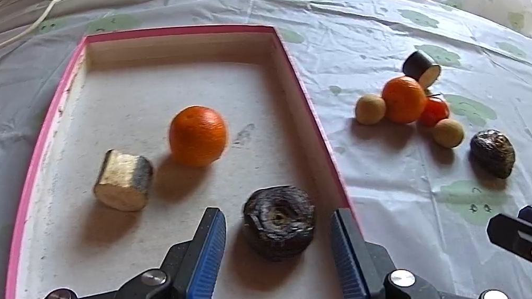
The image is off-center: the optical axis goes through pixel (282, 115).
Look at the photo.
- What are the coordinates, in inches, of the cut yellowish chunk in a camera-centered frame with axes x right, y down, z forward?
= (-3.4, 1.1, 6.5)
